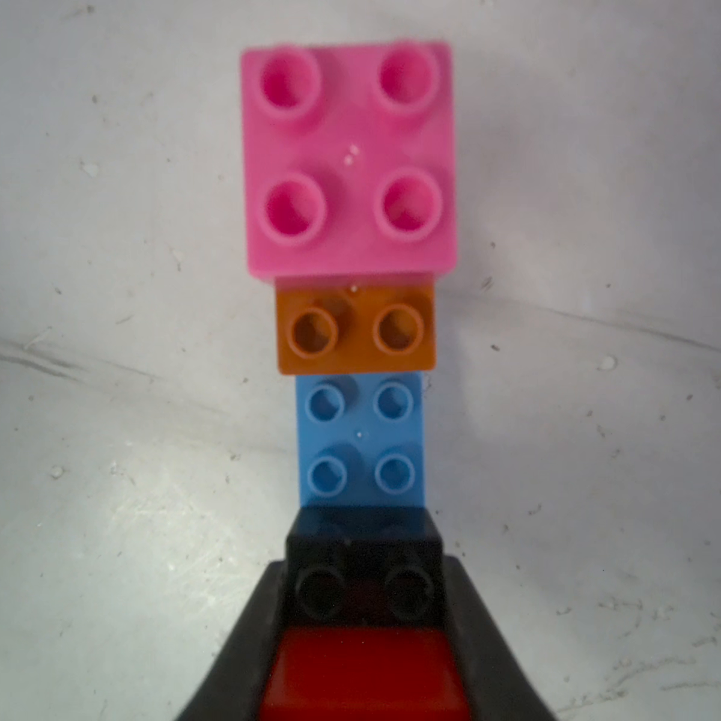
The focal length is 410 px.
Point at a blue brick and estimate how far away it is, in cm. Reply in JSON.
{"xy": [360, 414], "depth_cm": 9.4}
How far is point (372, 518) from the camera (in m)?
0.088
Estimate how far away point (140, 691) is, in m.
0.121
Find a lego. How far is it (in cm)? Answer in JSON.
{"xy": [348, 111], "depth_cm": 6.1}
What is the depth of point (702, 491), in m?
0.118
